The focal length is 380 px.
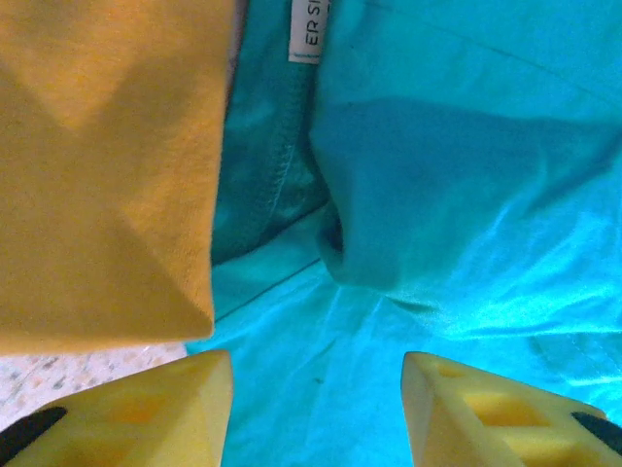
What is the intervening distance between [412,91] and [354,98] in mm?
19

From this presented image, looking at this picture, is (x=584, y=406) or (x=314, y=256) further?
(x=314, y=256)

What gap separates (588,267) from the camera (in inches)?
4.23

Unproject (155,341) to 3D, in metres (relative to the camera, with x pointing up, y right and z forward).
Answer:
(-0.025, -0.036, 0.089)

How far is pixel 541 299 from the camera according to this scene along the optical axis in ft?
0.354

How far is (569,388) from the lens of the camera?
158 millimetres

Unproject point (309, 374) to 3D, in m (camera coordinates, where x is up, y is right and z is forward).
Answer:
(-0.053, -0.001, 0.143)

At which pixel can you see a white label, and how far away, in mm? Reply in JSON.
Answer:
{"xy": [307, 30], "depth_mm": 115}

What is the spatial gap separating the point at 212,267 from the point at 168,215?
0.164ft

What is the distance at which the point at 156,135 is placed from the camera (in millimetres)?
71

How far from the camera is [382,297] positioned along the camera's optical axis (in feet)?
0.456

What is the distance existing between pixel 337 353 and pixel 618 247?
9.5cm

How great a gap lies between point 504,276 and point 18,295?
11.4cm

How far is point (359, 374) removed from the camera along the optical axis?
145 millimetres

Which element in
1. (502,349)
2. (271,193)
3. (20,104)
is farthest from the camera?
(502,349)

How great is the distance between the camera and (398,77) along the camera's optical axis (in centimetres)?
11.7

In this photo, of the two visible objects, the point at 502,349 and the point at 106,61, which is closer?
the point at 106,61

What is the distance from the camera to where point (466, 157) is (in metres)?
0.107
